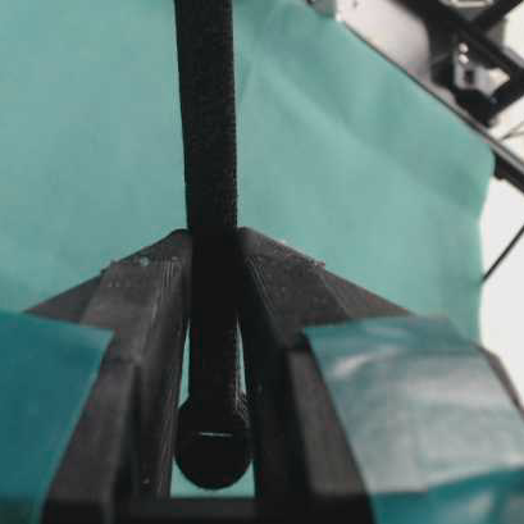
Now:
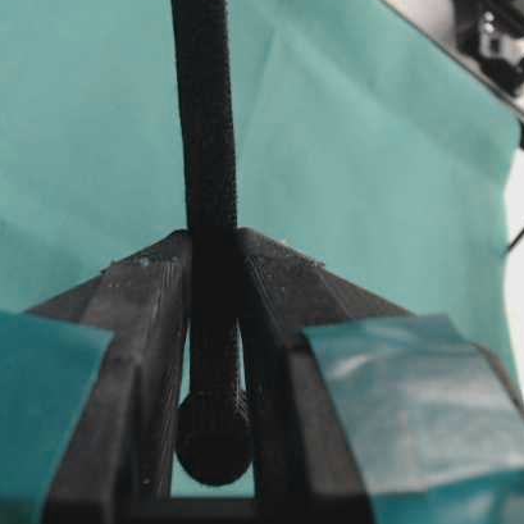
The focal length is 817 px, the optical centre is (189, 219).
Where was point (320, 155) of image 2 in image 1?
[297, 189]
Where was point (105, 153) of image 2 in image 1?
[82, 190]
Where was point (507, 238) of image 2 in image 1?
[483, 268]
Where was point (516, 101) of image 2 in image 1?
[490, 132]
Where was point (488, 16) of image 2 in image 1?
[463, 47]
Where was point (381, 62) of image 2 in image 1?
[356, 95]
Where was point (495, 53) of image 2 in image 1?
[469, 84]
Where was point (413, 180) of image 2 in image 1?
[388, 211]
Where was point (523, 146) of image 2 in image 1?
[497, 176]
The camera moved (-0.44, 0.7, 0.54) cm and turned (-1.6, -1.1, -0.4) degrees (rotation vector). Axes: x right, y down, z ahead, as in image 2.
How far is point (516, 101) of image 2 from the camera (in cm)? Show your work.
Same point in image 1: (490, 132)
Lens distortion: small
With the camera's turn undone = (490, 132) rotated by (1.6, 1.1, 0.4) degrees = (510, 110)
Parallax in y = 110 - 101 = 9 px, too small to triangulate
Depth: about 73.7 cm
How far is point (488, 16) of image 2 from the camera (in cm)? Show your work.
Same point in image 1: (463, 47)
Lens distortion: small
With the camera's turn undone = (463, 47) rotated by (1.6, 1.1, 0.4) degrees = (484, 24)
Parallax in y = 24 - 16 = 8 px, too small to triangulate
Depth: about 81.6 cm
